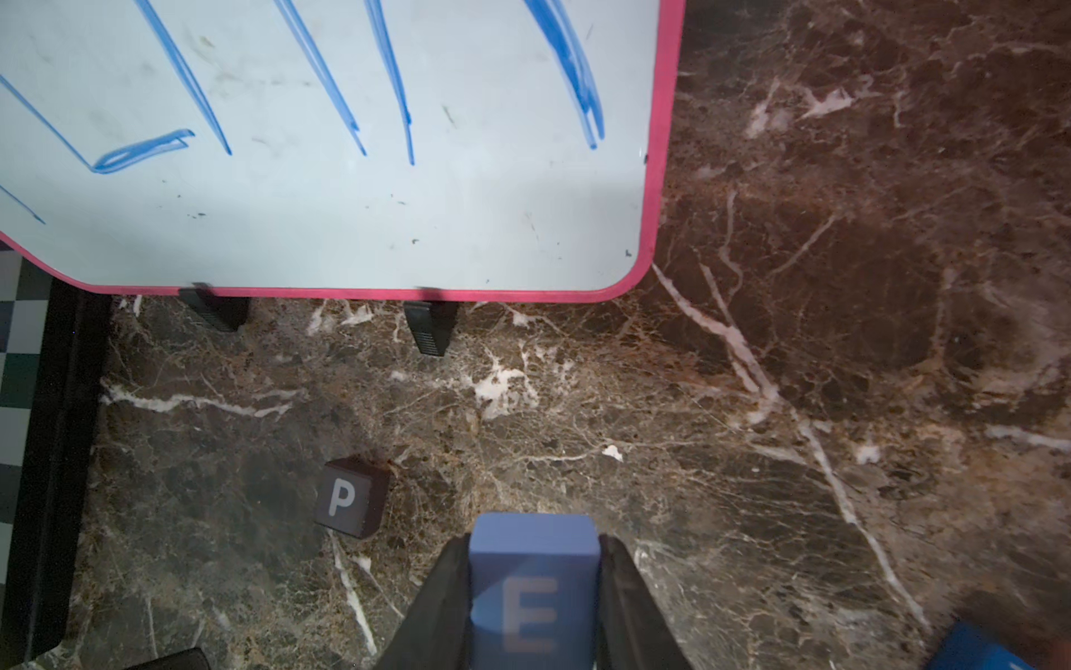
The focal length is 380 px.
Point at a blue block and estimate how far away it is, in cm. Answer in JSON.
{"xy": [533, 554], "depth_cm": 8.0}
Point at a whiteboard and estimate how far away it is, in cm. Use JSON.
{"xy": [254, 147], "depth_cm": 13.9}
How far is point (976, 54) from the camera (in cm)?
15.6
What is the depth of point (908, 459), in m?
0.149
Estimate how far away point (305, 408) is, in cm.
21.8
